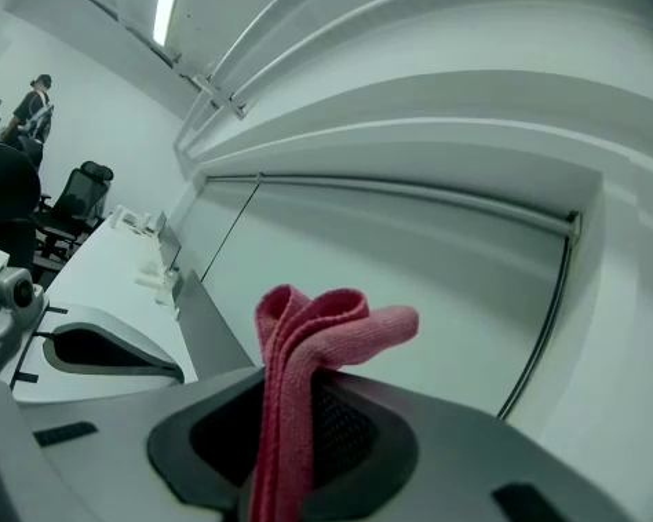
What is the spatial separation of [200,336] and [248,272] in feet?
1.671

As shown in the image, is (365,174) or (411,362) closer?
(411,362)

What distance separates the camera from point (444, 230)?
0.699 meters

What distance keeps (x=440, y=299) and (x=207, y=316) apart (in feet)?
2.708

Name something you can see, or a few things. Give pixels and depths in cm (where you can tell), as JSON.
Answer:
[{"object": "person", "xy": [35, 106]}, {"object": "folded cloth", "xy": [302, 335], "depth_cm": 9.7}]

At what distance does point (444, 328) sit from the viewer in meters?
0.581

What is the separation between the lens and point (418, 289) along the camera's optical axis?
0.668m

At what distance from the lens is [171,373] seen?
0.318ft

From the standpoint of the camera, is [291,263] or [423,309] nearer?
[423,309]

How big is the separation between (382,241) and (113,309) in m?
1.110

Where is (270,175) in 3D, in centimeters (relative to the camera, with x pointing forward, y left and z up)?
(147.7, 40.8, 65.8)

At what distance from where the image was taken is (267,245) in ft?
3.755

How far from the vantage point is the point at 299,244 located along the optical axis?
40.26 inches

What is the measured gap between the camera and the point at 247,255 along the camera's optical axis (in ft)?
3.959

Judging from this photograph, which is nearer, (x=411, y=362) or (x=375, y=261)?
(x=411, y=362)

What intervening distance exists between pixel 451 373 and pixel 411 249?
1.359 feet

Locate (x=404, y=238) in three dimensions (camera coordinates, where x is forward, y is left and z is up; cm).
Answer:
(76.5, -28.7, 8.1)

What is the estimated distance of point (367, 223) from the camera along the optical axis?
87.5cm
